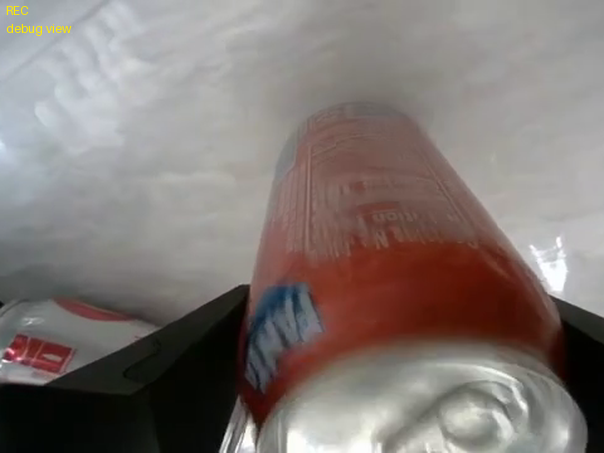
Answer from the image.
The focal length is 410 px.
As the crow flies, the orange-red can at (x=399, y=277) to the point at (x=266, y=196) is 5 in.
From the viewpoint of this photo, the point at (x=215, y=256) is 8 in away.
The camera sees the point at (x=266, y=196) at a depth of 7 in.
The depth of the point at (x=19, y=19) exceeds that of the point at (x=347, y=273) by 3 in.
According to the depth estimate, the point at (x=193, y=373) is 3 in from the camera.
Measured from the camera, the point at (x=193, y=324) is 3 in away.
